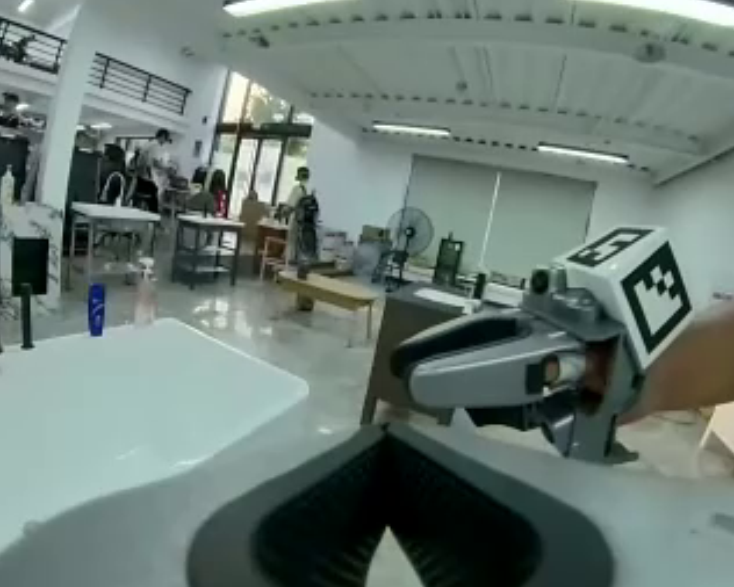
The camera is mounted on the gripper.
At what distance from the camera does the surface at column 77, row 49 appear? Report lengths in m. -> about 2.03 metres
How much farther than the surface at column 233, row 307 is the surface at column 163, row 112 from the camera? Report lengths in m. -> about 1.54 metres
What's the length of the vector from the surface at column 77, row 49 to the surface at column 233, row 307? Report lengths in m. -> about 2.80 metres
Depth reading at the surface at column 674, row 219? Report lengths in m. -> about 3.84 metres
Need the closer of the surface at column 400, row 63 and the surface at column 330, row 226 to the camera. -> the surface at column 400, row 63
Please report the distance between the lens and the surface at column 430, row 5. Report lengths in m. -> about 2.24 metres
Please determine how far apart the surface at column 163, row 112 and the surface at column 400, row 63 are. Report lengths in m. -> about 4.23 metres
